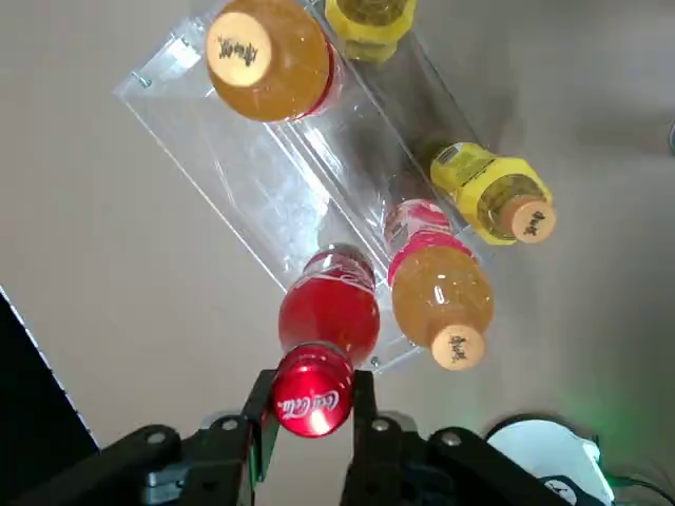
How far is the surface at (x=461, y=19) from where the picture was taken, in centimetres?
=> 41.6cm
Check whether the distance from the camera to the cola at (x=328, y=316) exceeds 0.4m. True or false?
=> False
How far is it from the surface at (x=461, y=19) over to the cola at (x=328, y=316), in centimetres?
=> 38.4cm
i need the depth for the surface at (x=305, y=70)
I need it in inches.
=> 8.5in
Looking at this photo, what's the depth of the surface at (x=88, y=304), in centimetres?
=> 57.1cm
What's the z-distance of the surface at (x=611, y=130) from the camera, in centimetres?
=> 44.4cm
